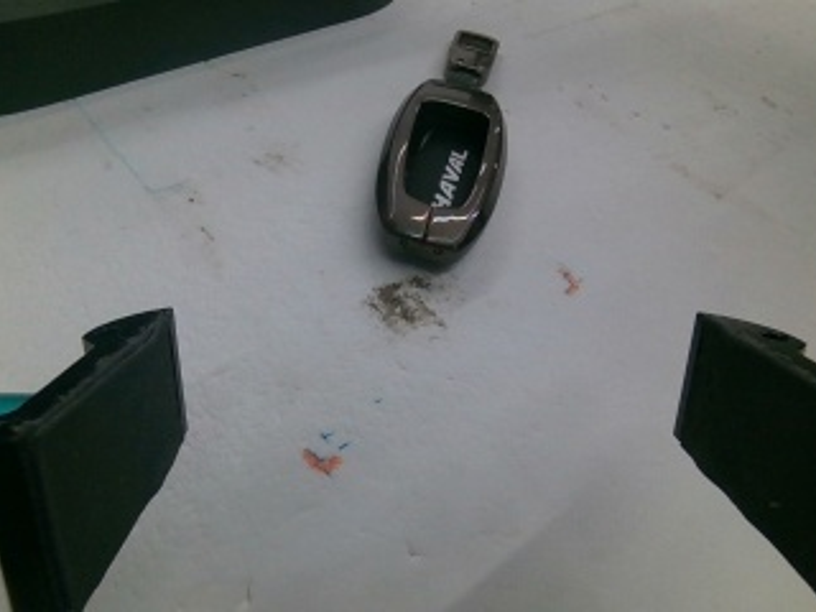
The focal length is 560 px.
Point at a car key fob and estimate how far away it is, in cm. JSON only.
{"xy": [444, 149], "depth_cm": 19.4}
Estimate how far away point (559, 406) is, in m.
0.151
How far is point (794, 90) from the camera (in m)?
0.290
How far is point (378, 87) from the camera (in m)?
0.233
